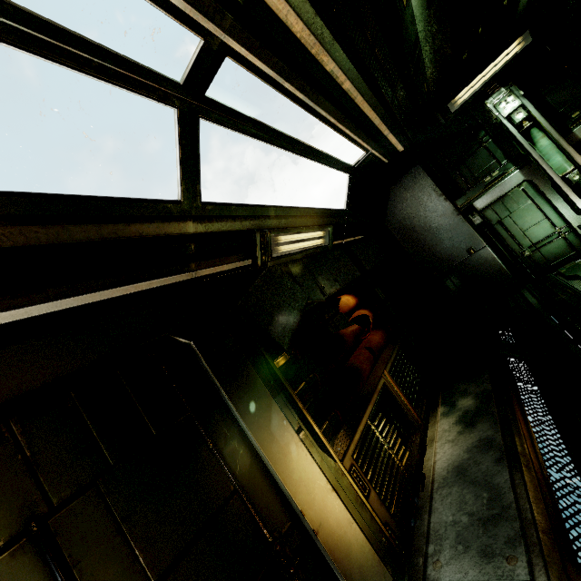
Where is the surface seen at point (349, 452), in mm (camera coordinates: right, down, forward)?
(498, 1357, 2434)

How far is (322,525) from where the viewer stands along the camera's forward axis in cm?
180

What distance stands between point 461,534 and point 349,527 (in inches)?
37.7

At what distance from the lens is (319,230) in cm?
428

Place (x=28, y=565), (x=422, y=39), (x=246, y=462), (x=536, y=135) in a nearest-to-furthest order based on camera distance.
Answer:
(x=28, y=565) → (x=246, y=462) → (x=422, y=39) → (x=536, y=135)

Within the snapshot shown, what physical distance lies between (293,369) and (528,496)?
1986mm

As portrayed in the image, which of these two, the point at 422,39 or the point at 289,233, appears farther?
the point at 422,39

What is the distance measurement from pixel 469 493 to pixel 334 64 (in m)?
3.82

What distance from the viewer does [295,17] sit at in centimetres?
192

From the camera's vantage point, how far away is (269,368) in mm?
2350

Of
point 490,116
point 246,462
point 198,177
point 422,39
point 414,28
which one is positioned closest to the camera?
point 246,462

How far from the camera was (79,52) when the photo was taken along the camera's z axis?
1.39m

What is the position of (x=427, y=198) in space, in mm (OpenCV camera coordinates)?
(3581, -2415, 7613)

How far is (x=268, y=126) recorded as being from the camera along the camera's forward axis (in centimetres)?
270

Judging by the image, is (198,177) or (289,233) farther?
(289,233)

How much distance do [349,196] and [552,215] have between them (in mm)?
5035

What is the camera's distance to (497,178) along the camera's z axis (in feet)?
22.4

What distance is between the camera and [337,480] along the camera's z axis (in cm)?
204

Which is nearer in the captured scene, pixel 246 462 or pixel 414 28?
pixel 246 462

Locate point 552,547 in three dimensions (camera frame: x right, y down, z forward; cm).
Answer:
(160, 157, 178)

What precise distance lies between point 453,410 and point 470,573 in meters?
1.94

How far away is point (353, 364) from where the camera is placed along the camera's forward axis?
342cm

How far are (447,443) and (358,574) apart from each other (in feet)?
6.15
